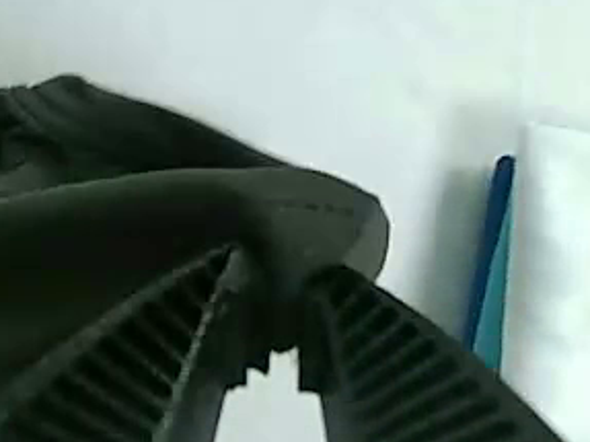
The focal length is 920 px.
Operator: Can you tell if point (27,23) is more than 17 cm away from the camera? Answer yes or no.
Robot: Yes
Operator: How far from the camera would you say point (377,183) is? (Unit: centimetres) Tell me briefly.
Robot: Point (377,183) sits 33.5 cm from the camera.
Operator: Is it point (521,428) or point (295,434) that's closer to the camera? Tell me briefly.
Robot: Between point (521,428) and point (295,434), the one that comes first in depth is point (521,428).
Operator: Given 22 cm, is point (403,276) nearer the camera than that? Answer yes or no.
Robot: No
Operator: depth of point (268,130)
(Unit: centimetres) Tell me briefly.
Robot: The z-distance from the camera to point (268,130) is 33.5 cm.
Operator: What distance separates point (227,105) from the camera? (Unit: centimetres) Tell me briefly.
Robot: The distance from the camera to point (227,105) is 33.5 cm.
